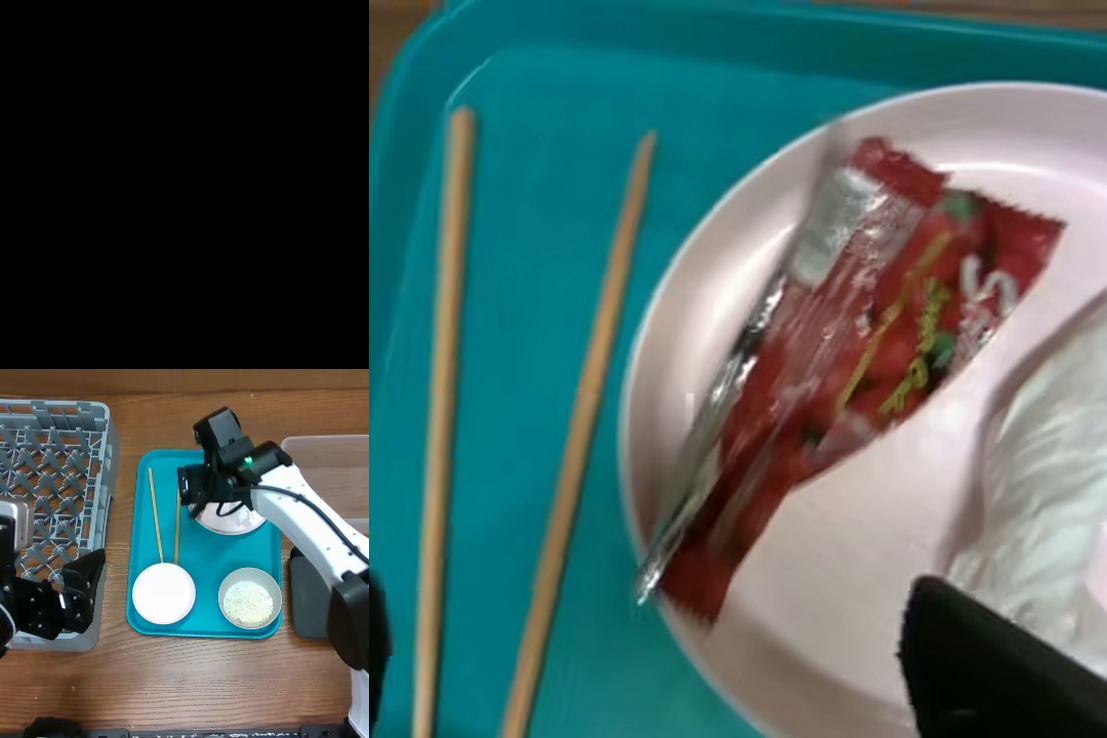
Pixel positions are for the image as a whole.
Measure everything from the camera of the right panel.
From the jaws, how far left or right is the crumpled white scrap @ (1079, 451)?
11 centimeters to the right
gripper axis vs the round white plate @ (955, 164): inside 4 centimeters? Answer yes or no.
no
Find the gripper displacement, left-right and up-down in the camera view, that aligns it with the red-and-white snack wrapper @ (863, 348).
6 centimeters to the right, 0 centimeters up
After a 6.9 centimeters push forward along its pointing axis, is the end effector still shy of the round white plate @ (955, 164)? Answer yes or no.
yes
